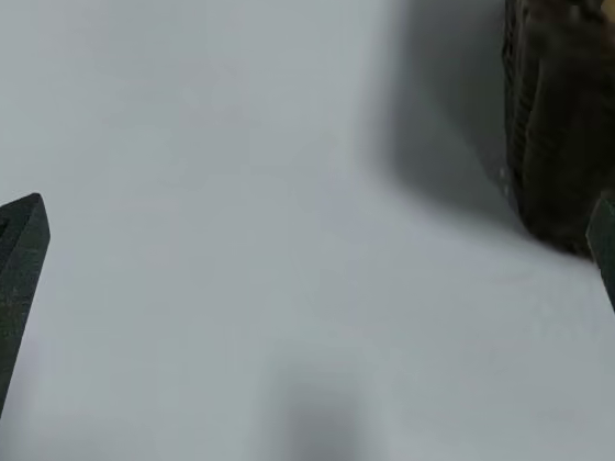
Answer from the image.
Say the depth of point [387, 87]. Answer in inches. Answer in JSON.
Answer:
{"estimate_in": 14.2}
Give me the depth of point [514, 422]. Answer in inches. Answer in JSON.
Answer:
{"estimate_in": 9.5}
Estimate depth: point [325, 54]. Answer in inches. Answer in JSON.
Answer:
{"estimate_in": 14.5}
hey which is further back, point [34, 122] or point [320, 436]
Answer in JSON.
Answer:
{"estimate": "point [34, 122]"}
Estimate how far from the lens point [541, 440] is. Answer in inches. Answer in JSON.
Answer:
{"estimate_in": 9.4}
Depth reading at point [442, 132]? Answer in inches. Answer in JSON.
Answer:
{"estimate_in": 13.6}
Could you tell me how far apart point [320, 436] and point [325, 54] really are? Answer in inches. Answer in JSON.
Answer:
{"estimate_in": 8.4}
